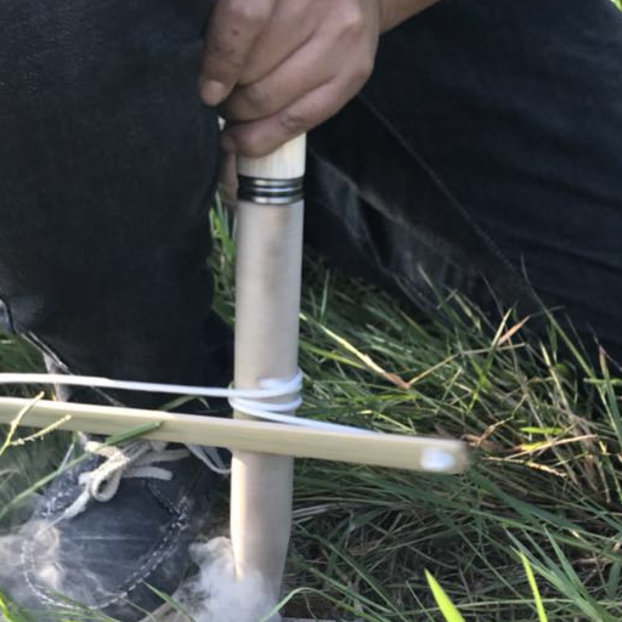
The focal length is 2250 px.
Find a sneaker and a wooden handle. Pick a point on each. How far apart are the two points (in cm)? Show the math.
Sneaker: pixel (112, 533), depth ≈ 125.1 cm
Wooden handle: pixel (266, 350), depth ≈ 115.6 cm
Difference across the image ≈ 13.2 cm
Depth difference = 125.1 - 115.6 = 9.5 cm
Distance = √(difference across the image² + depth difference²) = √(13.2² + 9.5²) = 16.3 cm
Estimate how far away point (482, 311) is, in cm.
140.1
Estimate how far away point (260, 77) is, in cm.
111.0
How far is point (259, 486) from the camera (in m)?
1.184
